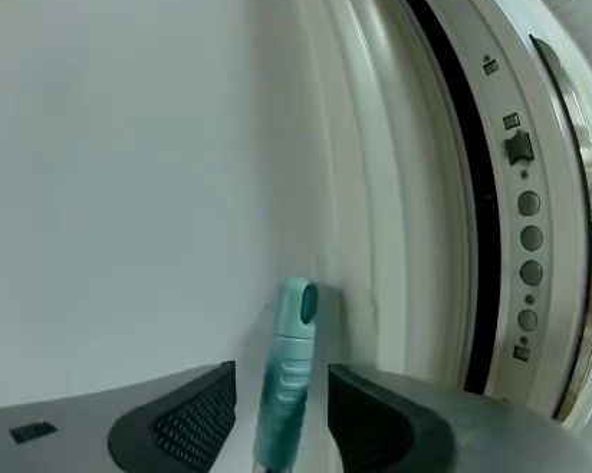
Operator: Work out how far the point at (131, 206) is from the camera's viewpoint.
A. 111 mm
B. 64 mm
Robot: A
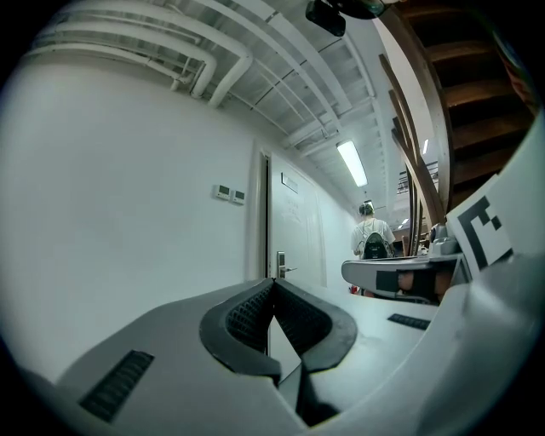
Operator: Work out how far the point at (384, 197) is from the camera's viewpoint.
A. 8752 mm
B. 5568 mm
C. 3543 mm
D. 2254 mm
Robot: C
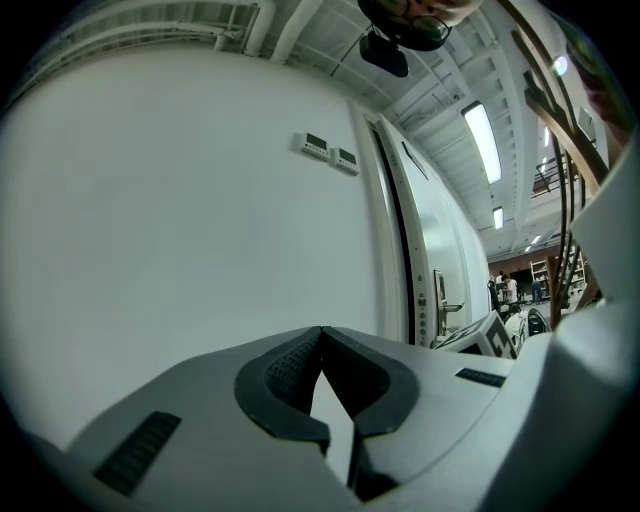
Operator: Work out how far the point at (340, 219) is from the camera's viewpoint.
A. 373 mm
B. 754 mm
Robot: A
